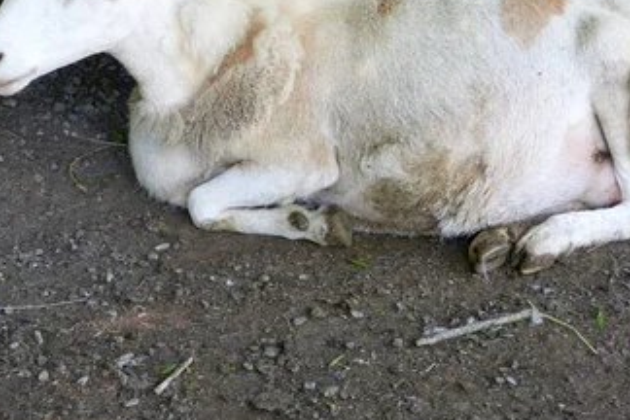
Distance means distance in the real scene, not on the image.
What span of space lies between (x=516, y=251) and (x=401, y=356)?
62 cm

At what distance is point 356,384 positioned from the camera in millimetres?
3496

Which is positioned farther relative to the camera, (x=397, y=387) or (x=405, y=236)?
(x=405, y=236)

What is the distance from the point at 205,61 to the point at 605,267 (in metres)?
1.43

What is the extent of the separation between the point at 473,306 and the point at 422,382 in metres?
0.41

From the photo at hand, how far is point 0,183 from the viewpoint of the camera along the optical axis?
429 centimetres

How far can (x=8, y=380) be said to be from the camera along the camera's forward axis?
11.4 feet

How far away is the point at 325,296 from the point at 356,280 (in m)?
0.13

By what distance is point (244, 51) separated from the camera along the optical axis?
159 inches

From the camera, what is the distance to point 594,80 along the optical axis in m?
4.02

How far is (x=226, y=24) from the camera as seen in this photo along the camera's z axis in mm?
4031

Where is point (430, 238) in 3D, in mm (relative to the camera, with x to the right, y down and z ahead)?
(380, 92, 4170)

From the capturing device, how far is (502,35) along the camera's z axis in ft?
13.3

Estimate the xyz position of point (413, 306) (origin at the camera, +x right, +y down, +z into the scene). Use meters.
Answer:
(0.29, 0.29, 3.82)

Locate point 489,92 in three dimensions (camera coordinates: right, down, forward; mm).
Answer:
(553, -374, 4014)

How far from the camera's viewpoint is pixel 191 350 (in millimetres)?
3609

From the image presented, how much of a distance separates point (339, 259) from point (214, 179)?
48 centimetres

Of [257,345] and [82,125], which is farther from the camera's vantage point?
[82,125]

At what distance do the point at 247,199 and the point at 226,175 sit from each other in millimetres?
103

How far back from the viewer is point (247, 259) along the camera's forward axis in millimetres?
4003
